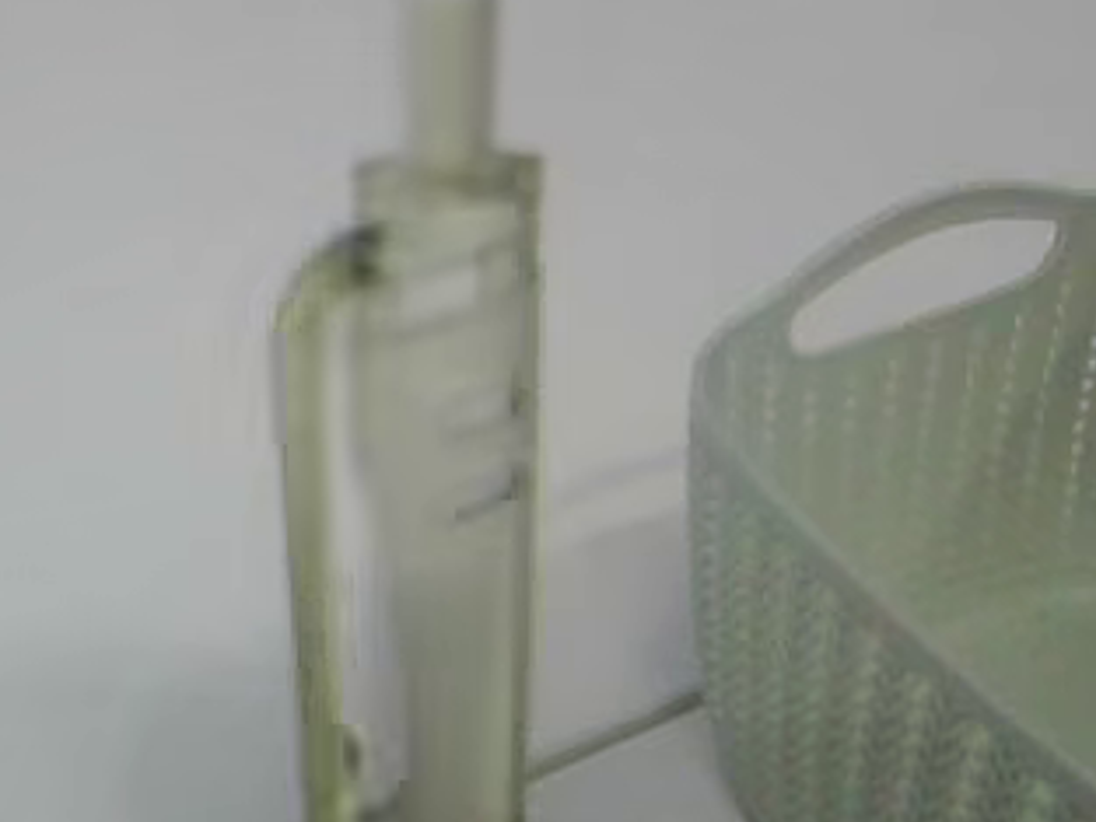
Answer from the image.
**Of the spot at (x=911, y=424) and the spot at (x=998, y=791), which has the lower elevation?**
It's the spot at (x=911, y=424).

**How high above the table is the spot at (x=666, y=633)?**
Its height is 0.0 centimetres.

